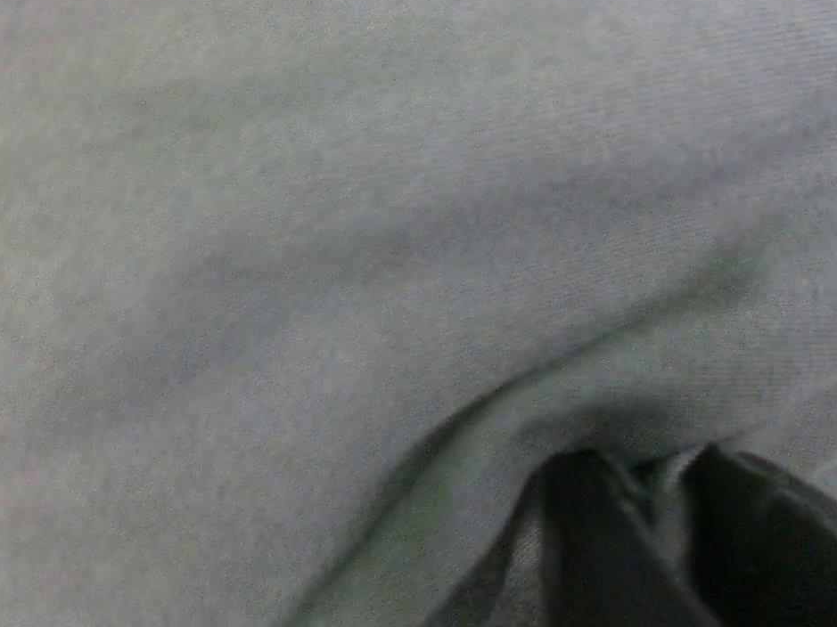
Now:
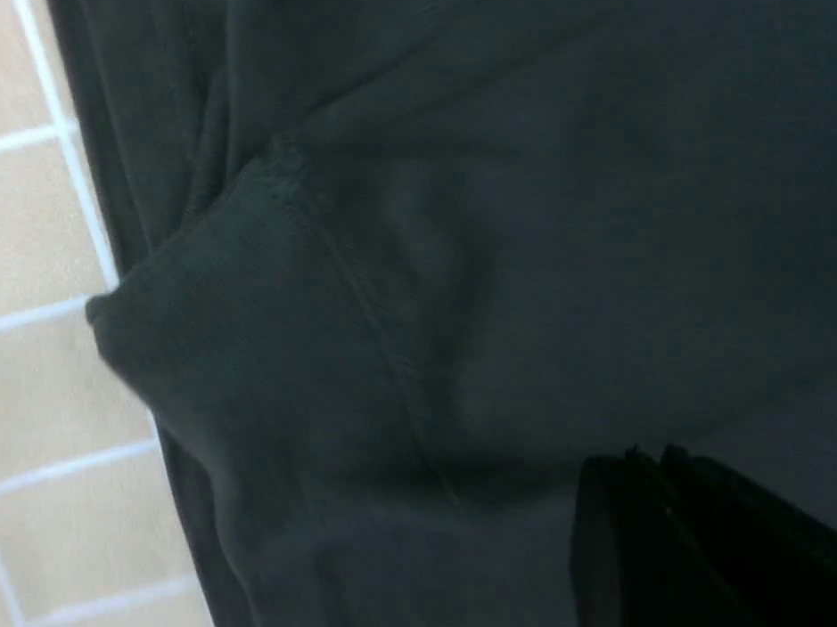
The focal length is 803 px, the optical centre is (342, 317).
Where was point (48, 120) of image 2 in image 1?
out of view
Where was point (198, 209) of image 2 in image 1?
out of view
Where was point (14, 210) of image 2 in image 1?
out of view
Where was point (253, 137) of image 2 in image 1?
out of view
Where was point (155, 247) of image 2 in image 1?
out of view
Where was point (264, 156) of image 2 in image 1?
out of view
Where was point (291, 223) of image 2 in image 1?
out of view
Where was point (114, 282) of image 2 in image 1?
out of view
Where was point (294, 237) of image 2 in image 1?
out of view
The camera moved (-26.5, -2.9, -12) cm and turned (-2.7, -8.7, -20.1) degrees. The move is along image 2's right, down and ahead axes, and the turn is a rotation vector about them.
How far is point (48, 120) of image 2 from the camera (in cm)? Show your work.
Same point in image 1: out of view, so can't triangulate
Estimated depth ≈ 17.7 cm
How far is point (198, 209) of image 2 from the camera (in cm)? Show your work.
Same point in image 1: out of view, so can't triangulate
Estimated depth ≈ 18.3 cm
